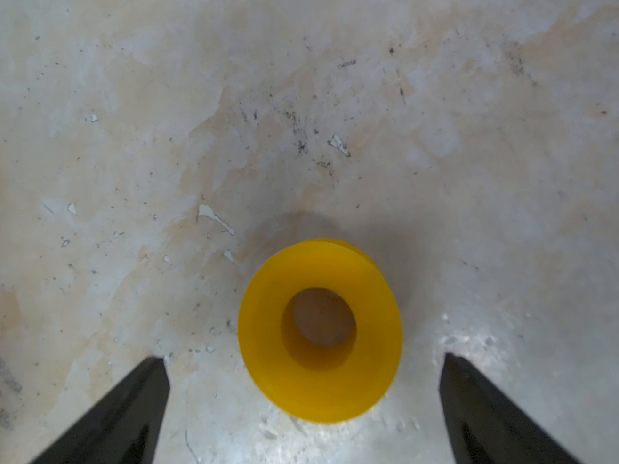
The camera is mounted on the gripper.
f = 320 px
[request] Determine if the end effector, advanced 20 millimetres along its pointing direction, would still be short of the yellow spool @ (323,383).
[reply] nope
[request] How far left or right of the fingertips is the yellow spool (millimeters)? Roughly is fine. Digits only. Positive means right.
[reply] +10
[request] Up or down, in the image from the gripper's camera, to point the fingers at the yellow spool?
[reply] down
